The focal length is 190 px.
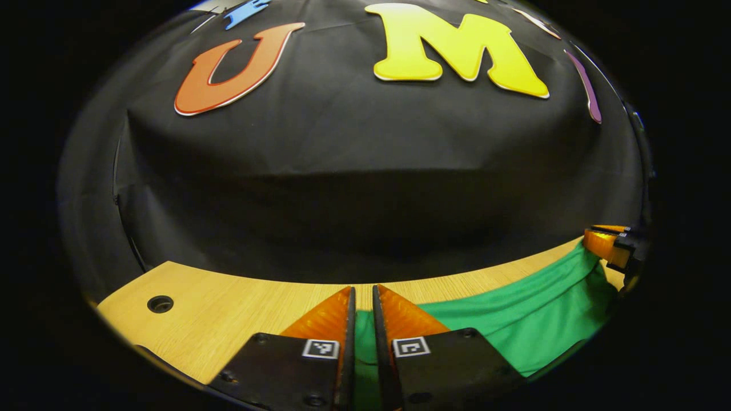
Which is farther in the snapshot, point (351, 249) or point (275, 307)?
point (351, 249)

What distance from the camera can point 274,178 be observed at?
238 millimetres

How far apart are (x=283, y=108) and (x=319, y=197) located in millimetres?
167

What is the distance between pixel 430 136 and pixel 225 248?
17.00 inches

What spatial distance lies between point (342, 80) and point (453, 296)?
0.380 metres

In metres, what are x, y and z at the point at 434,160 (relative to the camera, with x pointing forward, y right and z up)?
(0.225, 0.093, 0.074)

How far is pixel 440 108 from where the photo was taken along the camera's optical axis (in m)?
0.208

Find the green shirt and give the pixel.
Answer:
(531, 319)

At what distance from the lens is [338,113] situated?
21.7 cm

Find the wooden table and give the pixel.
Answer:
[240,314]

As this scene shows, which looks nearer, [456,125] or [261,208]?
[456,125]

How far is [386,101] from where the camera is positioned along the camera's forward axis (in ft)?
0.691

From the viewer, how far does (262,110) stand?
8.47 inches

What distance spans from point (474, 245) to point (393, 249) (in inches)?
5.50

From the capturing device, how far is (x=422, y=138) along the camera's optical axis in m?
0.220

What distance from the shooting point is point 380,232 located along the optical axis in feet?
0.877

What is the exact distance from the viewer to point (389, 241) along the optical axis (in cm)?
26.9

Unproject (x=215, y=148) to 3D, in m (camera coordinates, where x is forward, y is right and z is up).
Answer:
(0.227, -0.264, 0.121)
